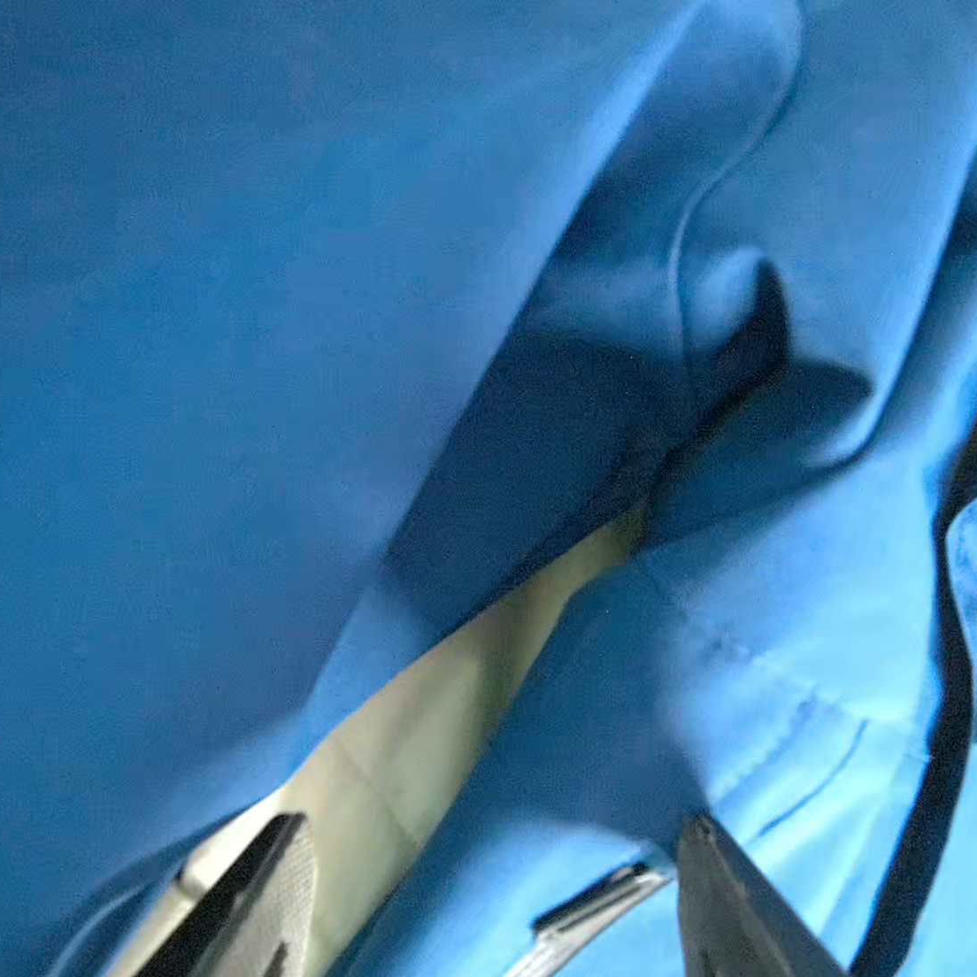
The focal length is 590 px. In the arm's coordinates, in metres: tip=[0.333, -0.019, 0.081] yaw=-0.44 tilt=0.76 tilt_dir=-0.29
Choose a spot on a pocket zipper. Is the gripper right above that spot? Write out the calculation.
Pocket zipper: at (564, 930)
Where the gripper would land: (349, 714)
Gap right in the picture ≈ 0.012 m
Gap up in the picture ≈ -0.024 m
Picture right, in the arm's axes = (cos(yaw), sin(yaw)) = (cos(-0.44), sin(-0.44)) = (0.905, -0.426)
Picture up, in the arm's axes = (-sin(yaw), cos(yaw)) = (0.426, 0.905)
Move = gap right · picture right + gap up · picture up = 0.012 · (0.905, -0.426) + (-0.024) · (0.426, 0.905) = (0.001, -0.027) m
New position = tip + move = (0.333, -0.019) + (0.001, -0.027) = (0.334, -0.046) m
Distance to move = √(0.001² + (-0.027)²) = 0.027 m
Lined up (within 0.02 m)? 0.027 ≥ 0.02, so no
